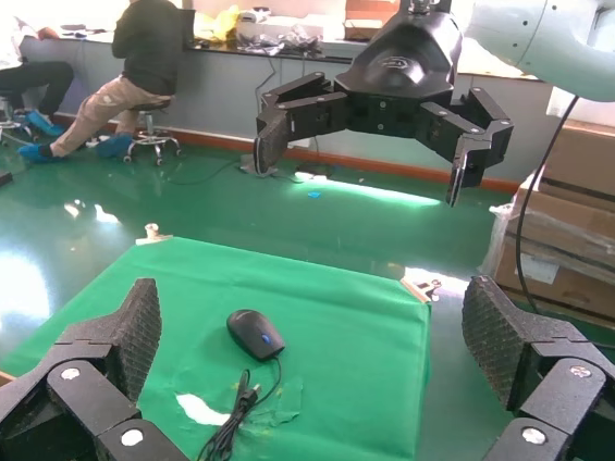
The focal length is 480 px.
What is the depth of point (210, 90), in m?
3.427
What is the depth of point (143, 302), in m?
0.140
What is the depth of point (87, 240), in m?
2.444
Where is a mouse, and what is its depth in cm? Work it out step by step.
Pixel: (254, 333)
Endpoints: (235, 310), (273, 356)
Span in pixels = √((273 - 235)² + (356 - 310)²) = 60 px
Real span ≈ 9.5 cm
Depth = focal length · real span / span in pixels = 480 · 9.5 / 60 = 76.0 cm
